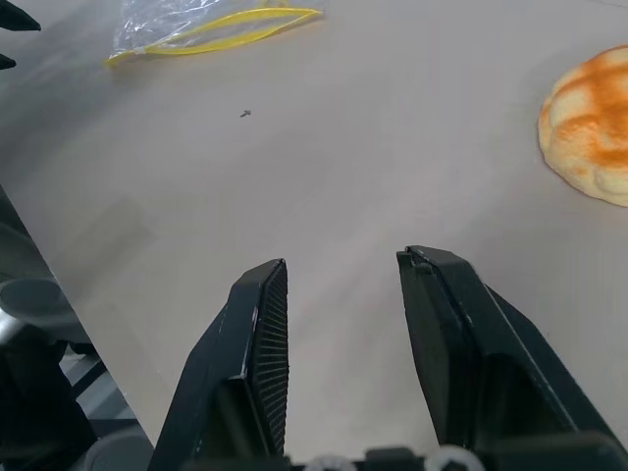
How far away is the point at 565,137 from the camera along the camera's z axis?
0.18 m

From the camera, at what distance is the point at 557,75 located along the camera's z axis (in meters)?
0.22

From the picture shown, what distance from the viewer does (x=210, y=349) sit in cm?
6.5

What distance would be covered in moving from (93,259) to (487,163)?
0.24 m

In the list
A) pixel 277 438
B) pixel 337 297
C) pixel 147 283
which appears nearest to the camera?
pixel 277 438

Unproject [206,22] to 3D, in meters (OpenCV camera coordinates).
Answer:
(-0.094, -0.192, 0.343)

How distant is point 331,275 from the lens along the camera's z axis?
0.19m

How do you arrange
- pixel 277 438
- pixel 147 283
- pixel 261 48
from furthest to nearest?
pixel 261 48, pixel 147 283, pixel 277 438

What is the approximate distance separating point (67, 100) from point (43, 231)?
14.9 centimetres

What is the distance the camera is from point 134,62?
0.35 meters

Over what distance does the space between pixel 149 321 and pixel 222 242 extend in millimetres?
58

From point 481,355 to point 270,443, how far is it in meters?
0.04

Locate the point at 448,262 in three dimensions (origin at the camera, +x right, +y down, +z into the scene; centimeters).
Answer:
(2.7, 0.5, 7.5)

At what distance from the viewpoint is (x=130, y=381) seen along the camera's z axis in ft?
0.64

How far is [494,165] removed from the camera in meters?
0.20

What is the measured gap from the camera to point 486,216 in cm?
18.8

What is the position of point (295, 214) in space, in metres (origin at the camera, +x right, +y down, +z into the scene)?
(-0.008, -0.012, 0.217)

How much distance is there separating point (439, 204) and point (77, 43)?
16.34 inches

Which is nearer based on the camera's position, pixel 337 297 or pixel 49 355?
pixel 337 297

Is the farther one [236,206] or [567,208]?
[236,206]

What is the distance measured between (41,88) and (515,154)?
16.72 inches

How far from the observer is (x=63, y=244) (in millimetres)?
261

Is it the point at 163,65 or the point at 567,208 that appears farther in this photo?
the point at 163,65
